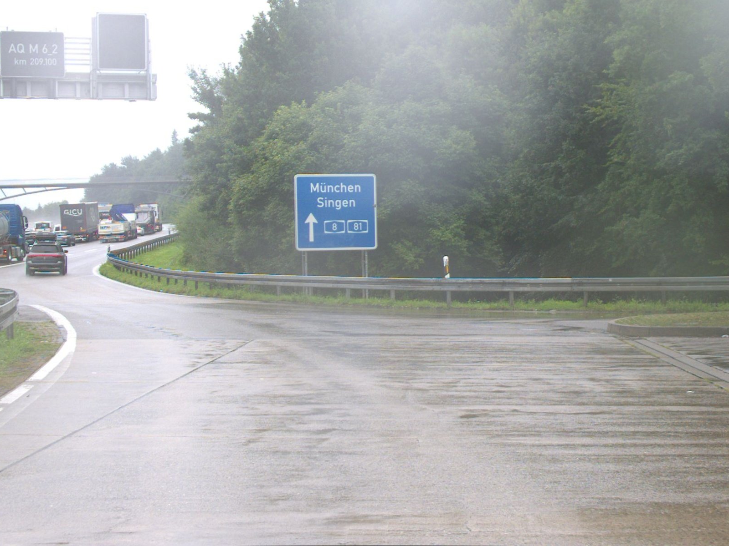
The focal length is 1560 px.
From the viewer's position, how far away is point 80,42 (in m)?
43.4

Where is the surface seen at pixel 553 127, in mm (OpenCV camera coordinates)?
(7864, -6013, 64977)

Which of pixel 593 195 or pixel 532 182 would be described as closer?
pixel 593 195

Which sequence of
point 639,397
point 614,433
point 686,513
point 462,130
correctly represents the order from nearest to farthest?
point 686,513 → point 614,433 → point 639,397 → point 462,130

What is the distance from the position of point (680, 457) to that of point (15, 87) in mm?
34797

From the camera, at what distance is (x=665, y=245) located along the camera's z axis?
182ft

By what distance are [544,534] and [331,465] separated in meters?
2.69

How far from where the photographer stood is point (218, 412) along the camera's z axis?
1393 centimetres

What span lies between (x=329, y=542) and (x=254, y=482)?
211 centimetres

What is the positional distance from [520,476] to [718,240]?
1587 inches

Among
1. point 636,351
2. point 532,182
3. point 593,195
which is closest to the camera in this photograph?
point 636,351

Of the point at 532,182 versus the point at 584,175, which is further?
the point at 532,182

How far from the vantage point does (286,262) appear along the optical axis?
5349 cm

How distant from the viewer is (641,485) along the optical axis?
9.88 metres

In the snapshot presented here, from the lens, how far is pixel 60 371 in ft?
58.8

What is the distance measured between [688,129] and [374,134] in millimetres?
10198

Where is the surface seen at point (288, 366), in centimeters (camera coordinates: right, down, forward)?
(-93, 113, 1906)

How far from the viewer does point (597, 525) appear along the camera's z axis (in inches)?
324

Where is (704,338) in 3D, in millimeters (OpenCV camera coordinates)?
(5331, 1015, 24465)

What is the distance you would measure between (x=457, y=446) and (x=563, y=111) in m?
50.2

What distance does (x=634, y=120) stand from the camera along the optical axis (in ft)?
185

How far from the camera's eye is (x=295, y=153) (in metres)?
51.9
